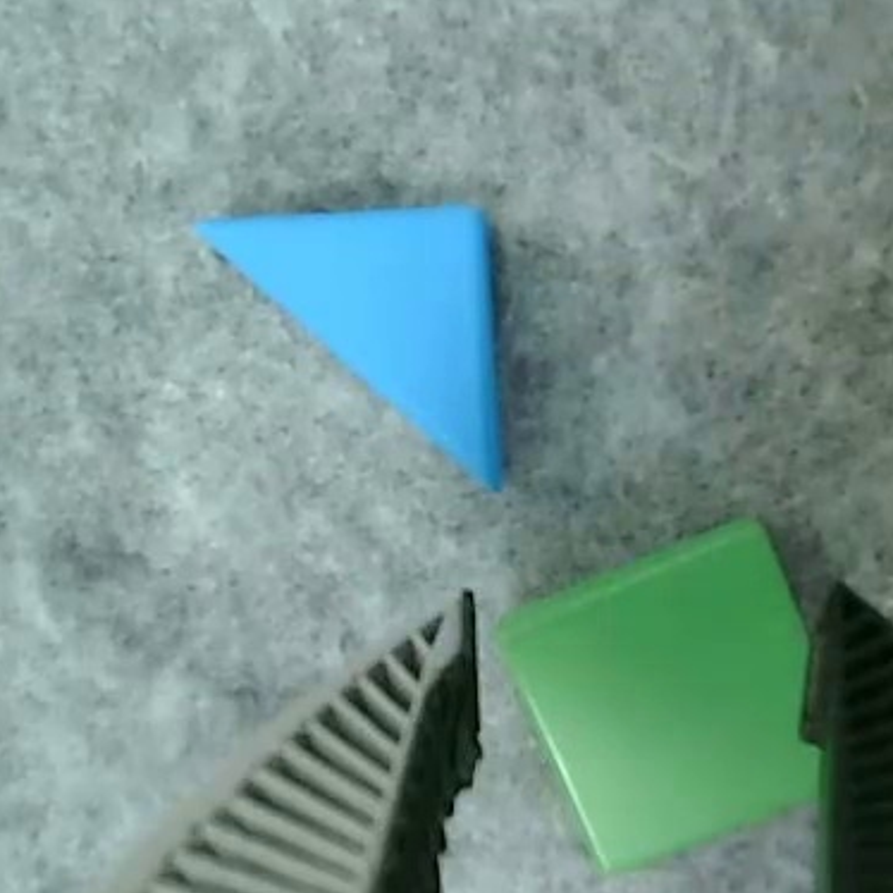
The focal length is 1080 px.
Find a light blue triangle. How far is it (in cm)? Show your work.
Pixel: (395, 316)
Opposite edges: (345, 361), (478, 208)
Span in pixels = √((478 − 345)² + (361 − 208)²) = 203 px
Actual span ≈ 2.2 cm
Depth = focal length × actual span ÷ span in pixels = 1080 × 2.2 ÷ 203 = 11.7 cm
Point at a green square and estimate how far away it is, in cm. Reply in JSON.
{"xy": [662, 724], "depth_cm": 12.4}
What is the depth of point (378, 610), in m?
0.133
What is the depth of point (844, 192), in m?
0.120
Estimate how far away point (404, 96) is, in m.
0.117
